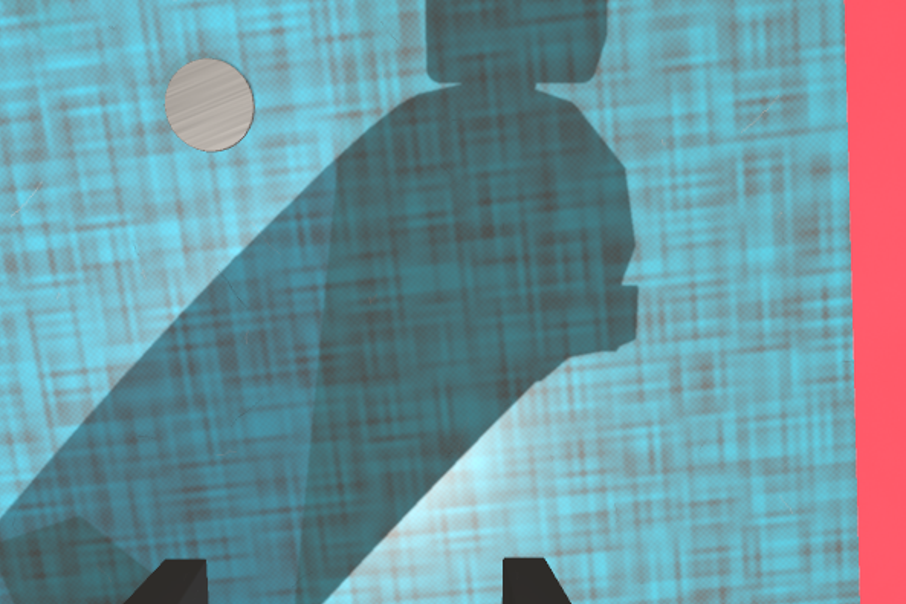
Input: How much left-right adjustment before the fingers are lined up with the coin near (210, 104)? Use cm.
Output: 4.9 centimeters left to line up with the coin near (210, 104).
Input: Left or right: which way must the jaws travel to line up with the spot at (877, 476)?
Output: I'm going with right.
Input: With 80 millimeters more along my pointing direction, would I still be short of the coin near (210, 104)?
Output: yes
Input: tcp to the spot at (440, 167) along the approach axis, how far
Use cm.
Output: Something like 10.9 centimeters.
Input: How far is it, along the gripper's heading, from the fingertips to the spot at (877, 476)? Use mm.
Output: 105 millimeters or so.
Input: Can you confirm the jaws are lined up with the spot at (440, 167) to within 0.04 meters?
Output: no
